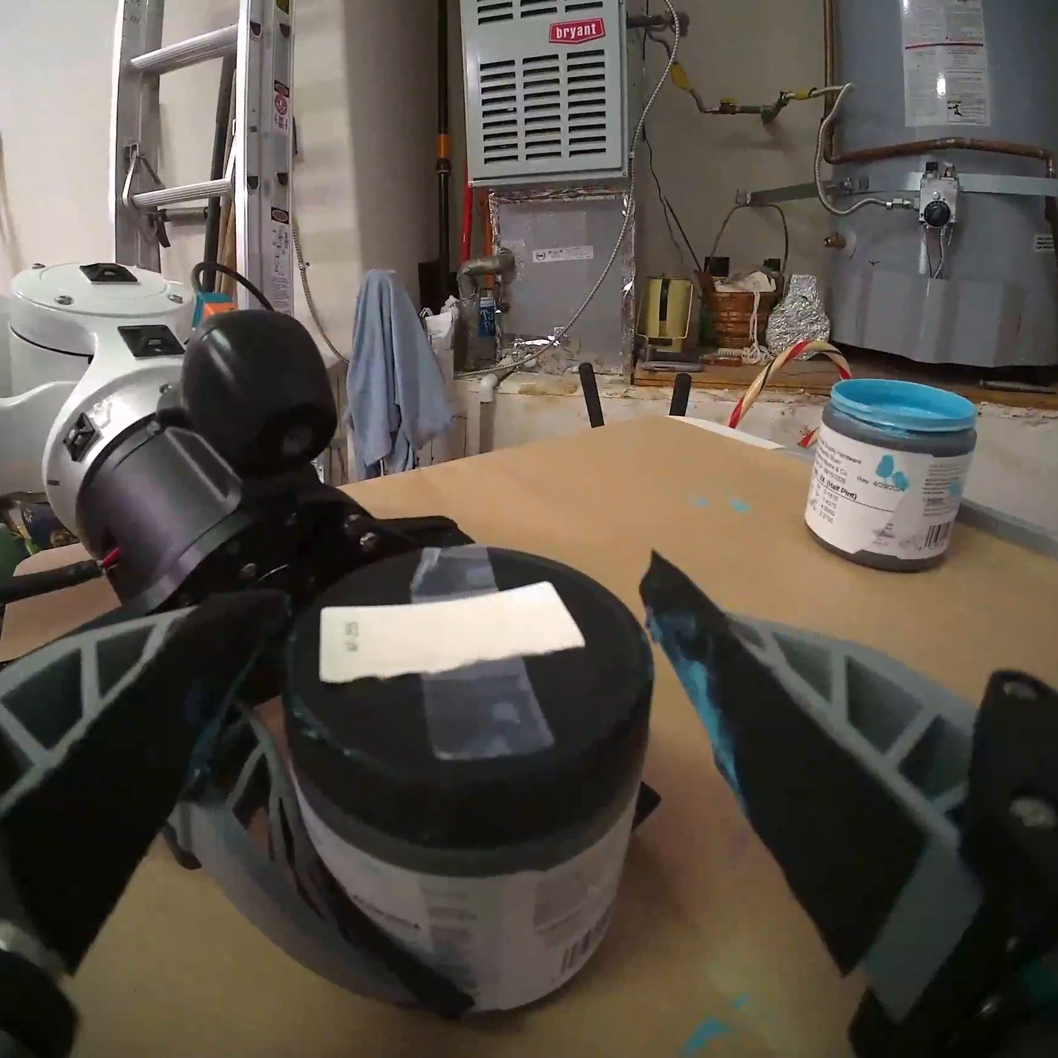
Operator: If the camera were centred on the paint jar at <896, 441> and should pan to centre the black lid at <577, 772>, which pan direction would be an error, right or left?
Robot: Right
Operator: If you counted objects on each side of the photo's vertical midline, which side's count, left or right, would include the paint jar at <896, 441>?
Robot: Right
Operator: With +z pointing forward from the camera, does the paint jar at <896, 441> have the greater z coordinate compared with the black lid at <577, 772>?
Robot: Yes
